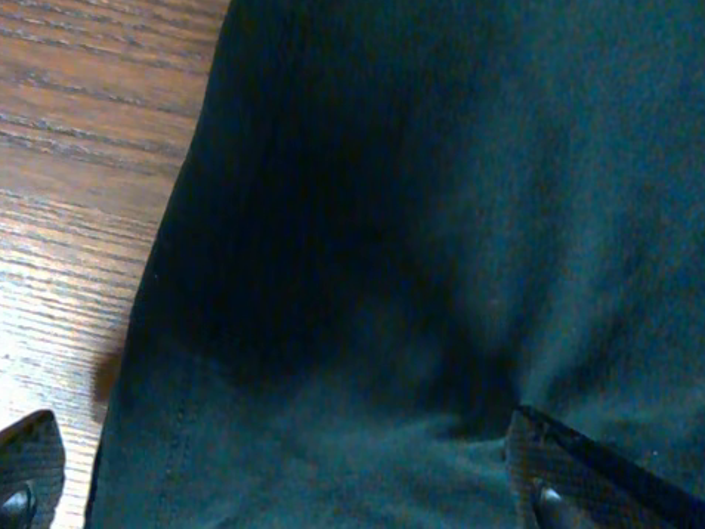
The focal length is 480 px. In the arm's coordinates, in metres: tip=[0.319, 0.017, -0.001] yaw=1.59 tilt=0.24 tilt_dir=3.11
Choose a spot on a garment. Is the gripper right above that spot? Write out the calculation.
Garment: at (455, 248)
Going straight down, the gripper lands at: (282, 413)
Error right in the image ≈ 0.034 m
Error up in the image ≈ 0.036 m
Image right, in the arm's axes = (cos(yaw), sin(yaw)) = (cos(1.59), sin(1.59)) = (-0.019, 1.000)
Image up, in the arm's axes = (-sin(yaw), cos(yaw)) = (-1.000, -0.019)
Move = error right · image right + error up · image up = 0.034 · (-0.019, 1.000) + 0.036 · (-1.000, -0.019) = (-0.037, 0.033) m
New position = tip + move = (0.319, 0.017) + (-0.037, 0.033) = (0.282, 0.050) m
Distance to move = √((-0.037)² + 0.033²) = 0.050 m
Lined up (within 0.02 m)? 0.050 ≥ 0.02, so no
